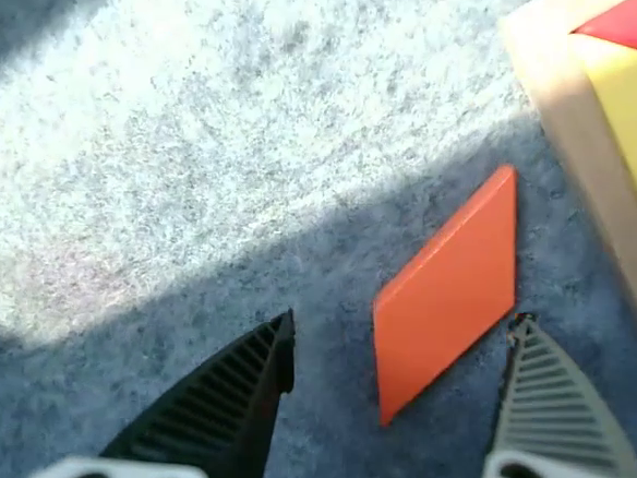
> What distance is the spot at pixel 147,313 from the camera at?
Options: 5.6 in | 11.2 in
5.6 in
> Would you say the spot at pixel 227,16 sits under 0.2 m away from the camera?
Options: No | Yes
Yes
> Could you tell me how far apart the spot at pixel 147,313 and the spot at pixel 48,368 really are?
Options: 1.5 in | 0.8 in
1.5 in
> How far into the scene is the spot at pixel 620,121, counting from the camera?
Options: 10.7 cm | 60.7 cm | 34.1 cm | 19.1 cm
10.7 cm
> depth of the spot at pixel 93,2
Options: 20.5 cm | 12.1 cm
12.1 cm
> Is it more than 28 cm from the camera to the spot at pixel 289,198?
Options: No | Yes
No
